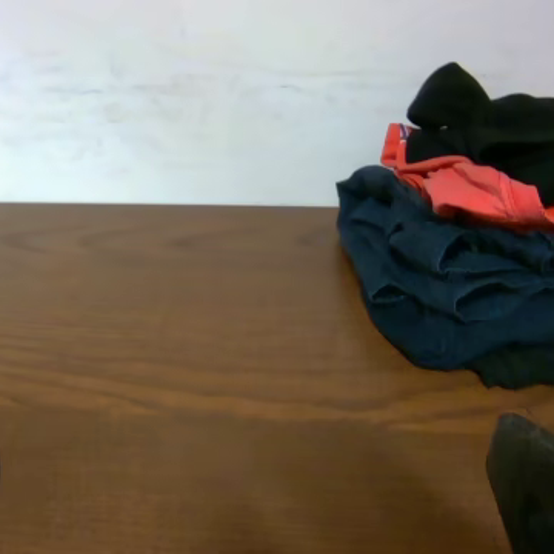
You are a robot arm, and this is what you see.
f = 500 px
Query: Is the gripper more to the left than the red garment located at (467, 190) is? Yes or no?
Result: Yes
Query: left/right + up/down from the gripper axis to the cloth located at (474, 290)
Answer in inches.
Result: Right by 6.1 in and down by 3.0 in
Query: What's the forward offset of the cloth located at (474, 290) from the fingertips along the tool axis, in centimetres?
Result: 22.7 cm
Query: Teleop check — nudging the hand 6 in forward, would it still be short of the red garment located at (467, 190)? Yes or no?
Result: Yes
